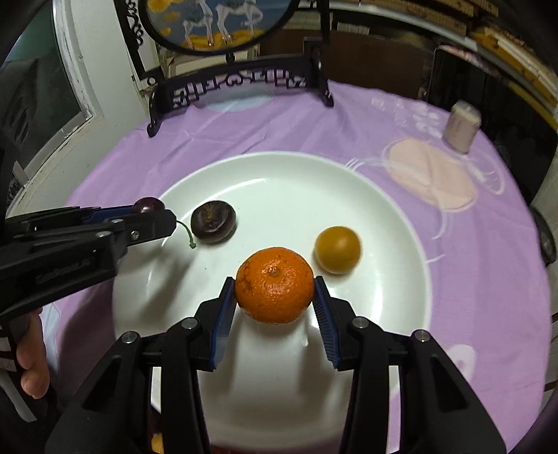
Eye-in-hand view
The segment joining the yellow fruit seen at (337, 249) and the orange seen at (274, 285) has a length of 65 mm.
Weighing the yellow fruit seen at (337, 249) against the orange seen at (274, 285) for camera distance, the nearer is the orange.
The spot at pixel (109, 233) has a depth from the camera of 72 mm.
Between the spot at pixel (157, 370) and the spot at pixel (427, 212), the one that lies farther from the camera is the spot at pixel (427, 212).
Measured in 3D, the distance from the spot at pixel (427, 212) to the spot at pixel (454, 187) is 84 mm.
Relative to the camera, the spot at pixel (317, 403) sits at a depth of 108 mm.
The z-distance from the camera to the spot at pixel (226, 294) is 101 mm.
Between the spot at pixel (298, 357) and the spot at pixel (454, 187), the one that lies farther from the camera is the spot at pixel (454, 187).
